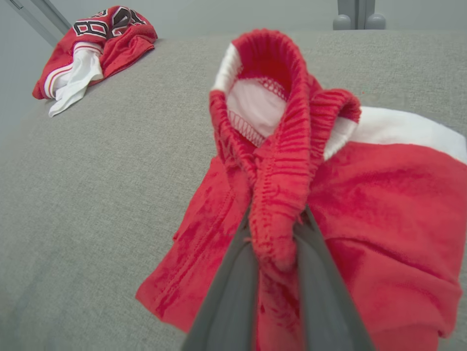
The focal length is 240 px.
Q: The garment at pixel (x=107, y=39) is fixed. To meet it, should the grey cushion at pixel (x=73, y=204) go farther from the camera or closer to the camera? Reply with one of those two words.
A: Farther.
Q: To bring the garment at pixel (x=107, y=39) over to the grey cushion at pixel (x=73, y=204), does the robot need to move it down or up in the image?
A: Down.
